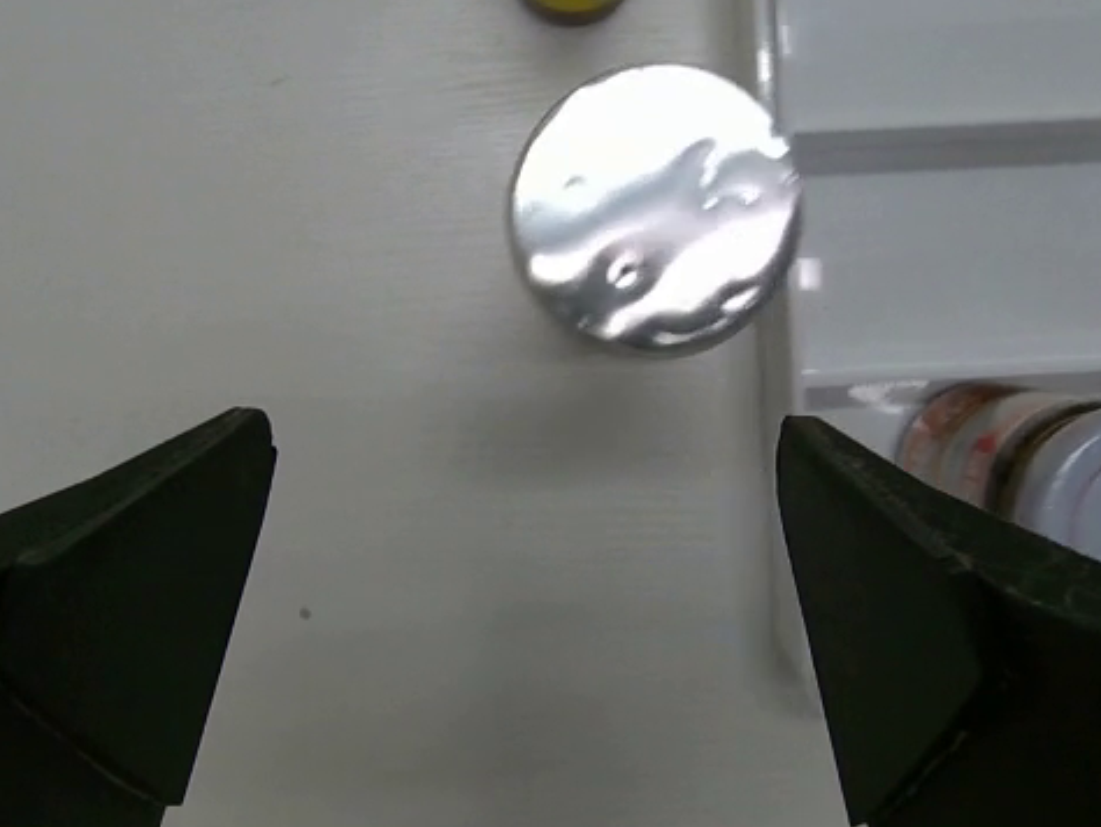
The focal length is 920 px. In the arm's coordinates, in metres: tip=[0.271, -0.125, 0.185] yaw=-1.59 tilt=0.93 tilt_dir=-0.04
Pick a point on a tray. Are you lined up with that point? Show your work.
Tray: at (1034, 114)
Spot straight below the gripper: (524, 401)
Error right in the picture ≈ 0.178 m
Error up in the picture ≈ 0.100 m
Picture right, in the arm's axes = (cos(yaw), sin(yaw)) = (cos(-1.59), sin(-1.59)) = (-0.019, -1.000)
Picture up, in the arm's axes = (-sin(yaw), cos(yaw)) = (1.000, -0.019)
Move = error right × picture right + error up × picture up = 0.178 × (-0.019, -1.000) + 0.100 × (1.000, -0.019) = (0.097, -0.180) m
Goal = tip + move = (0.271, -0.125) + (0.097, -0.180) = (0.368, -0.305) m
Length of the move = √(0.097² + (-0.180)²) = 0.204 m
Lined up (within 0.02 m)? 0.204 ≥ 0.02, so no
